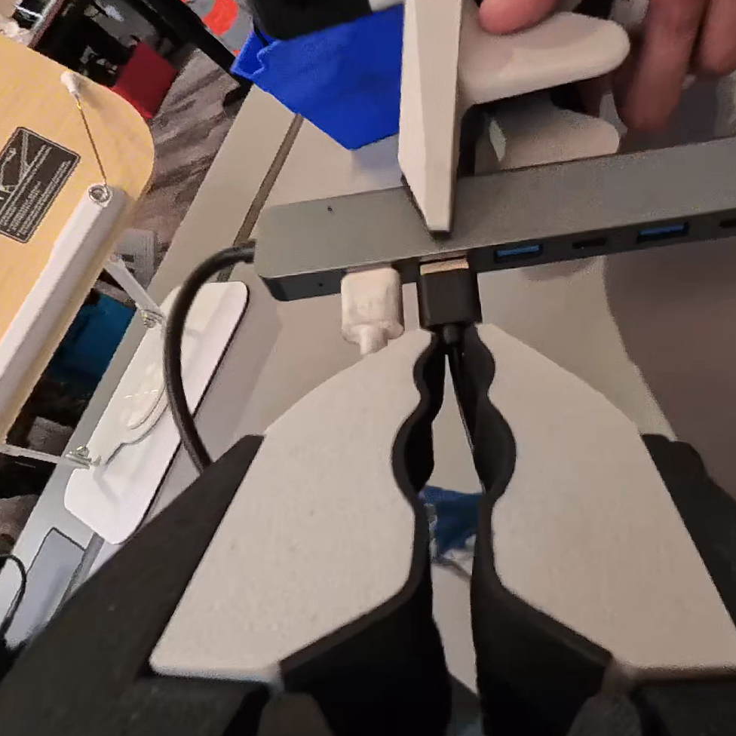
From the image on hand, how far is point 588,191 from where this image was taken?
145 millimetres

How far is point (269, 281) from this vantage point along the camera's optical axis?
15.9cm

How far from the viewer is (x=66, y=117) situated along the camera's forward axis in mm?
444

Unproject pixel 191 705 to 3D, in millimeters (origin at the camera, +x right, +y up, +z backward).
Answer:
(-17, -33, -62)

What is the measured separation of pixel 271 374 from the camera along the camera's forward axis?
0.440 meters

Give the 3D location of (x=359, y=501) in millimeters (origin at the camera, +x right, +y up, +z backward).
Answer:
(0, -18, -84)

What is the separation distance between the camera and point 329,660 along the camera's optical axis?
65 mm

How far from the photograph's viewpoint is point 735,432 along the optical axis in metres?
0.196

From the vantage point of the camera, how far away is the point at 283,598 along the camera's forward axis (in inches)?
2.82

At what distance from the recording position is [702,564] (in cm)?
6.8

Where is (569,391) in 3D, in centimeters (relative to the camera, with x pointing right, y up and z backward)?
(3.5, -0.4, -10.1)

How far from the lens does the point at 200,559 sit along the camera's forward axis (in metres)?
0.078
